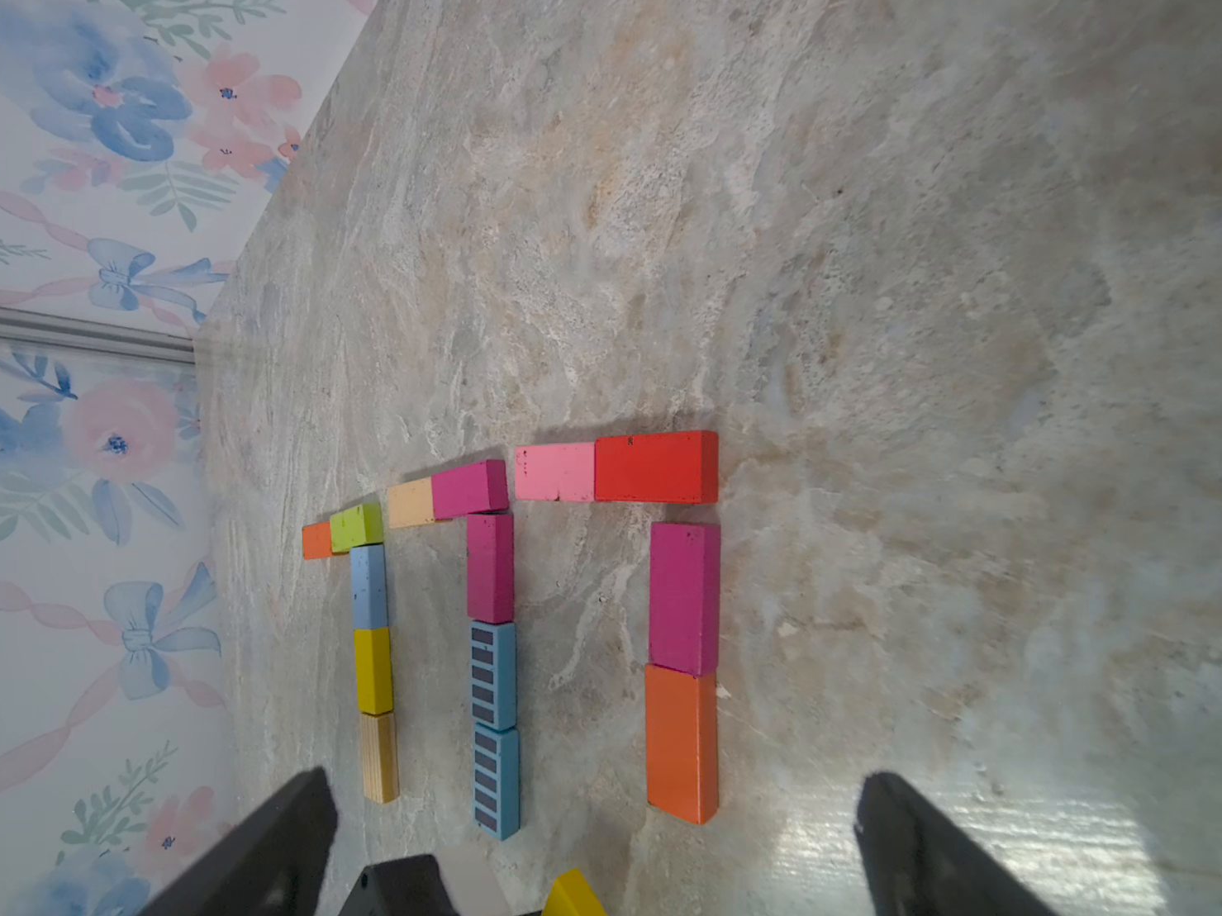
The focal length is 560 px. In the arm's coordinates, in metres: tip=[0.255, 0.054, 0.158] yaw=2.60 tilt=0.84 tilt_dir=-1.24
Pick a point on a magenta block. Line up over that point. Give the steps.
Magenta block: at (685, 598)
Spot straight below the gripper: (871, 644)
Error right in the image ~ -0.073 m
Error up in the image ~ 0.011 m
Image right, in the arm's axes = (cos(yaw), sin(yaw)) = (cos(2.60), sin(2.60)) = (-0.857, 0.516)
Image up, in the arm's axes = (-sin(yaw), cos(yaw)) = (-0.516, -0.857)
Move = error right * image right + error up * image up = -0.073 * (-0.857, 0.516) + 0.011 * (-0.516, -0.857) = (0.057, -0.047) m
Goal = tip + move = (0.255, 0.054) + (0.057, -0.047) = (0.312, 0.007) m
Length of the move = sqrt(0.057**2 + (-0.047)**2) = 0.074 m
Lined up before moving (within 0.02 m)? 0.074 >= 0.02, so no
